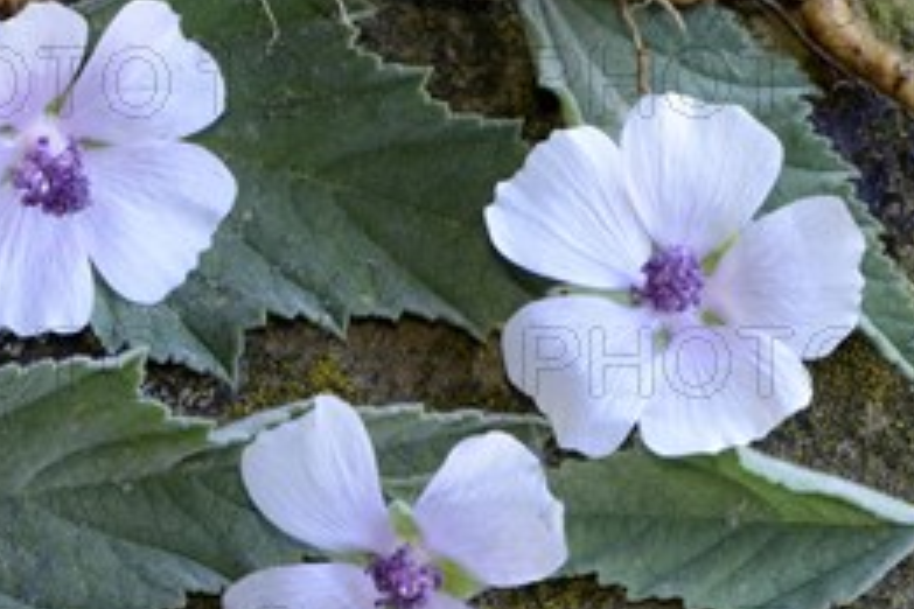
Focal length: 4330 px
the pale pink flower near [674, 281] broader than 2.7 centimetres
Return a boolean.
true
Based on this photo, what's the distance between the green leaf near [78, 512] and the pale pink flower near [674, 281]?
6.7 centimetres
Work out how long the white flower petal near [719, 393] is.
1.8 centimetres
